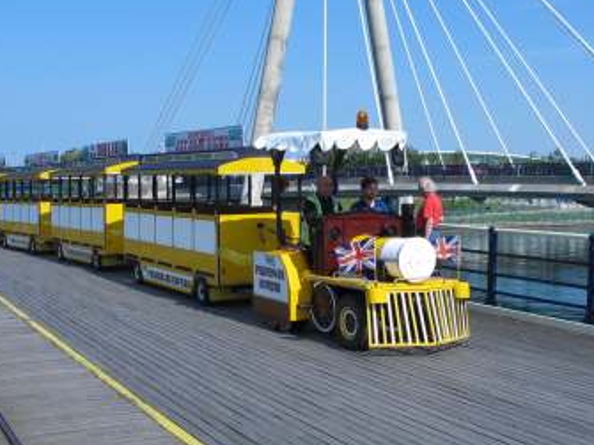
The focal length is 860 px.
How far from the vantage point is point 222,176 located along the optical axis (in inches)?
583

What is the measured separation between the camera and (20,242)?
90.7 feet

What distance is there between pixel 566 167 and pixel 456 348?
24419mm

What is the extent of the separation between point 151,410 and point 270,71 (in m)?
16.7

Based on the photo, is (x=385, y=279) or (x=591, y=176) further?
(x=591, y=176)

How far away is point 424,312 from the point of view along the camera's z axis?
34.2 feet

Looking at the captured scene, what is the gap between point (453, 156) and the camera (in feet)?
186

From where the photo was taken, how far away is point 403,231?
11673 millimetres

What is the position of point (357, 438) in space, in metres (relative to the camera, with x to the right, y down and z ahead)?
(0.50, 1.79, 7.03)

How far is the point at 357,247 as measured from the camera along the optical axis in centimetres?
1081

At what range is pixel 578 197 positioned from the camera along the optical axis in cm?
2430

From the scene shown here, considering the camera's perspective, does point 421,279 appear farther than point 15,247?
No

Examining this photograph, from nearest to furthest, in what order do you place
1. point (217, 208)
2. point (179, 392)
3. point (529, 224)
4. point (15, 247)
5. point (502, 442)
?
point (502, 442) → point (179, 392) → point (217, 208) → point (15, 247) → point (529, 224)

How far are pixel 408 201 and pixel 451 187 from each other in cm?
1677

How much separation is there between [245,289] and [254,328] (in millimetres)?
2296

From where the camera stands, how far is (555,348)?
10592mm

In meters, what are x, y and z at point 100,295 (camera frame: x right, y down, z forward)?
(-3.75, 1.39, 16.26)

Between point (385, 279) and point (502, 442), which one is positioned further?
point (385, 279)

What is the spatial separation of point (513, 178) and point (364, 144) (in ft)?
78.0

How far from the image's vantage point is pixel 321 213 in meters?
11.5

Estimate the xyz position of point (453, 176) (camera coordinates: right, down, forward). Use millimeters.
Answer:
(6645, -1951, 36713)

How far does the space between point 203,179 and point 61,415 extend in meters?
8.15

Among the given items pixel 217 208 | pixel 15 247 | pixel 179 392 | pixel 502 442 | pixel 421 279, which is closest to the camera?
pixel 502 442
